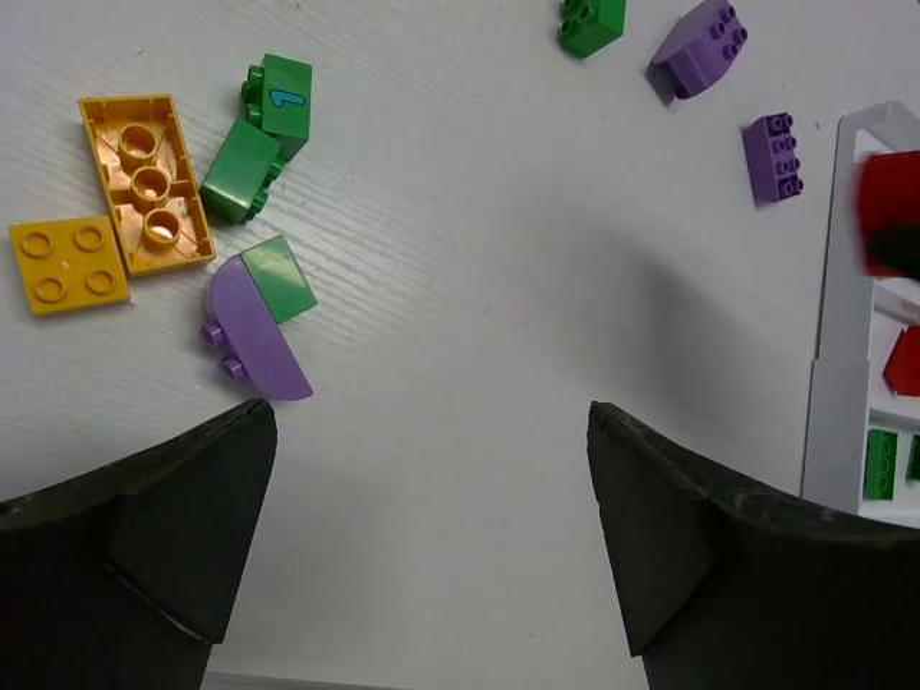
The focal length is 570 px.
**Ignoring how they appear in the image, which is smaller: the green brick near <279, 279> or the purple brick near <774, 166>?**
green brick

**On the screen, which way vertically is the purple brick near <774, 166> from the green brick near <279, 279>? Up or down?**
up

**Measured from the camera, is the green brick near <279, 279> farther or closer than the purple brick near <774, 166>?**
closer

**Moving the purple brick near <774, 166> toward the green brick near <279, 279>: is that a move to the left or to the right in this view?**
left

